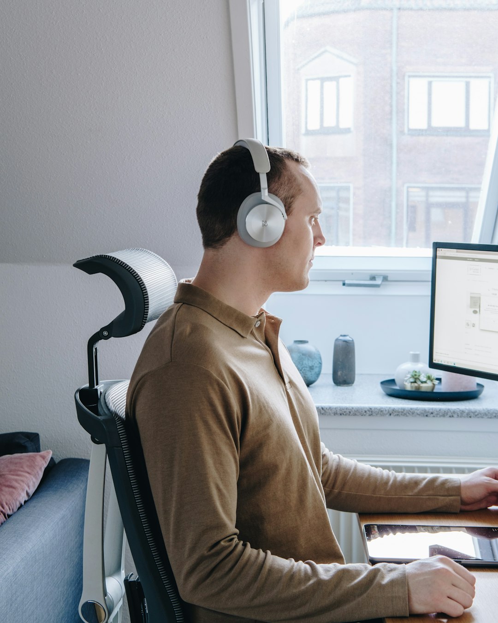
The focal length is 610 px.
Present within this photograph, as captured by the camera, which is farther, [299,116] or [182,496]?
[299,116]

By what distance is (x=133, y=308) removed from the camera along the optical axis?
939mm

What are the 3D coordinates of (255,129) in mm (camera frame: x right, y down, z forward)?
(18, -523, 1769)

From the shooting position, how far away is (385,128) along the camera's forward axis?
2078 millimetres

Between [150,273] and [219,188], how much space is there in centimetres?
23

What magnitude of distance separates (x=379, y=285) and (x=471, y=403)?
53cm

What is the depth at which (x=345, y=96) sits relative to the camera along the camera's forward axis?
2.04 m

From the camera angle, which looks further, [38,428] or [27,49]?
[38,428]

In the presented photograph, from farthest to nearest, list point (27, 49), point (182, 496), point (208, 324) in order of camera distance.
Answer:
point (27, 49), point (208, 324), point (182, 496)

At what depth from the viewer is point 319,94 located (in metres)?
2.04

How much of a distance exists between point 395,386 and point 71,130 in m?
1.28

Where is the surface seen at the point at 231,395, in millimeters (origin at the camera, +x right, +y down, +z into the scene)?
(-26, 125, 914)

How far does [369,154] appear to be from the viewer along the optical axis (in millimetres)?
2117

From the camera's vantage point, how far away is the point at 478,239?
2.18 meters

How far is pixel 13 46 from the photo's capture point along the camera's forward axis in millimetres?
1636

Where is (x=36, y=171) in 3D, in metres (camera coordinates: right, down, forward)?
(-0.65, -0.43, 1.89)

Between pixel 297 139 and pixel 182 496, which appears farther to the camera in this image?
pixel 297 139

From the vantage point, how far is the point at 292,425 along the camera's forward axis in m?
1.06

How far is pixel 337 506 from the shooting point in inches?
50.2

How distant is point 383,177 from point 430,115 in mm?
251

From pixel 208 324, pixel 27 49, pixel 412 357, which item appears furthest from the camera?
pixel 412 357

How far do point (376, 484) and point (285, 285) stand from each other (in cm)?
45

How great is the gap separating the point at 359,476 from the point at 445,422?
0.71 meters
